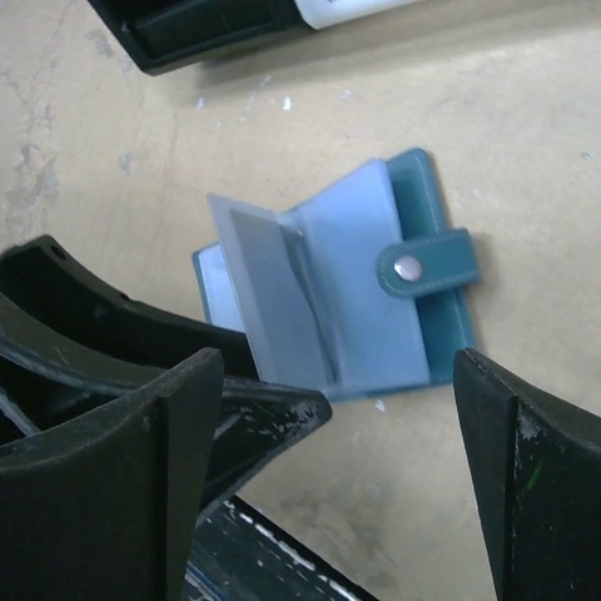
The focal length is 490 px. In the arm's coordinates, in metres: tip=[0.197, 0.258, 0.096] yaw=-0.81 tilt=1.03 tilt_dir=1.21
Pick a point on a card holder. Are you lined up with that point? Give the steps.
Card holder: pixel (339, 287)
Going straight down, the gripper lands at: (421, 345)
Error right in the picture ≈ -0.049 m
Error up in the picture ≈ 0.024 m
Picture right, in the arm's axes = (cos(yaw), sin(yaw)) = (cos(-0.81), sin(-0.81)) = (0.689, -0.724)
Picture up, in the arm's axes = (-sin(yaw), cos(yaw)) = (0.724, 0.689)
Move = error right * picture right + error up * picture up = -0.049 * (0.689, -0.724) + 0.024 * (0.724, 0.689) = (-0.016, 0.052) m
Target = tip + move = (0.197, 0.258) + (-0.016, 0.052) = (0.181, 0.310) m
Distance to move = sqrt((-0.016)^2 + 0.052^2) = 0.054 m
Lined up (within 0.02 m)? 0.054 >= 0.02, so no
